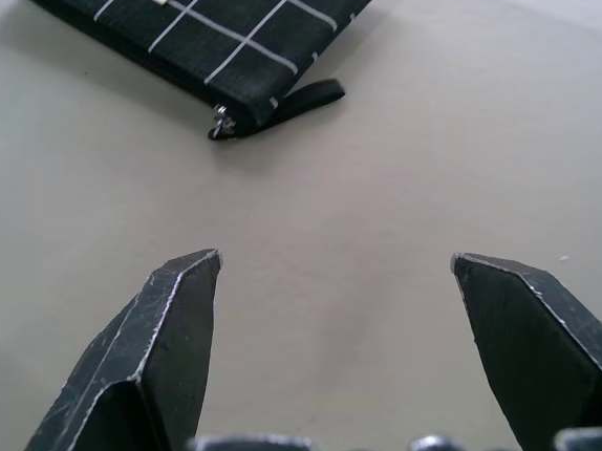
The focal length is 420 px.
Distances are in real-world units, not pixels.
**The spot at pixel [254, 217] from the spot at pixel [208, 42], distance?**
About 9.7 cm

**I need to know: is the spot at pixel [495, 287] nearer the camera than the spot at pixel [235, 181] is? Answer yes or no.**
Yes

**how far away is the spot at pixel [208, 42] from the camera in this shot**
About 20.4 cm

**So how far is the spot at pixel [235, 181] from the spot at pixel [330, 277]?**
About 6.3 cm

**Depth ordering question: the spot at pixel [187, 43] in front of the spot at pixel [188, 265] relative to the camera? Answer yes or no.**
No

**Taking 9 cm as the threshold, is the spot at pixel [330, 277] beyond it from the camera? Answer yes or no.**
Yes

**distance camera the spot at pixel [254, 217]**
About 17.5 cm

